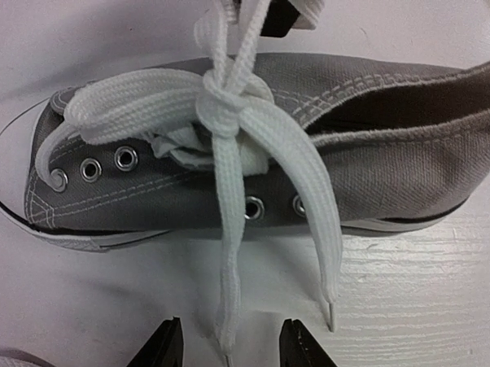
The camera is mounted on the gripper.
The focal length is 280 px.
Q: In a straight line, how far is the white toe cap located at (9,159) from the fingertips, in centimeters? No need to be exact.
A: 13 centimeters from the fingertips.
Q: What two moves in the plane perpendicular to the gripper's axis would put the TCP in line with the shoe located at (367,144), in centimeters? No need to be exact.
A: Go 4 centimeters right and 7 centimeters up.
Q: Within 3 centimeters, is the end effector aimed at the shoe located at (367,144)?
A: No.
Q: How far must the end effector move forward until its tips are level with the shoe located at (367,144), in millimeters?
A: Roughly 11 millimeters.
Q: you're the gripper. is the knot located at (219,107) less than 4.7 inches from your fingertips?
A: Yes.
